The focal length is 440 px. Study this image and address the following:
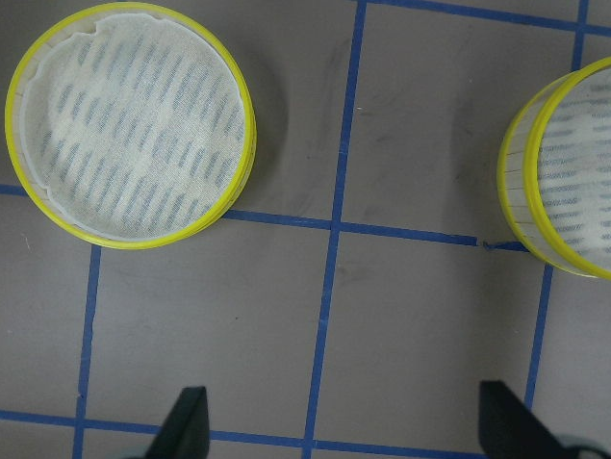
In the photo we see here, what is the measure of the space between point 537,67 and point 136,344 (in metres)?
0.514

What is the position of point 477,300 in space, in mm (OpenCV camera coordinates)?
(186, 77, 477)

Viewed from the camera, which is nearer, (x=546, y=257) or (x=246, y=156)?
(x=246, y=156)

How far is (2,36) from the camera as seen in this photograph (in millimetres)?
440

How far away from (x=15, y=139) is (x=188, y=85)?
160 millimetres

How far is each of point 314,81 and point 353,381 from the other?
31.9 cm

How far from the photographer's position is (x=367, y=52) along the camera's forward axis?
45.6 cm

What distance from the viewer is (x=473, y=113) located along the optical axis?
466 millimetres

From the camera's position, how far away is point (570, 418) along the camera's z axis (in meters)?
0.488

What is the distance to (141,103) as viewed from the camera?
424 millimetres

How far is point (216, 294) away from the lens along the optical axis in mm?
466

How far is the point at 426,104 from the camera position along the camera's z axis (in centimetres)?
46.2

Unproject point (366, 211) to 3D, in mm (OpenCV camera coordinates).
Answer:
(64, -19, 467)

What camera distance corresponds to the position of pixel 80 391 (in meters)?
0.468

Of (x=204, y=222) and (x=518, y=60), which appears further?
(x=518, y=60)

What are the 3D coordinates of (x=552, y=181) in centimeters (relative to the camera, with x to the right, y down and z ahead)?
(25.3, -4.9, 45.1)

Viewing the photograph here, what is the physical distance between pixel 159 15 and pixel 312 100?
0.161m

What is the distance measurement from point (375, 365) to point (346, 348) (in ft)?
0.119

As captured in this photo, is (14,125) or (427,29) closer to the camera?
(14,125)

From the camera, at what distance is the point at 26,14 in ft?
1.442

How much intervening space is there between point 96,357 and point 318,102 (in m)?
0.352
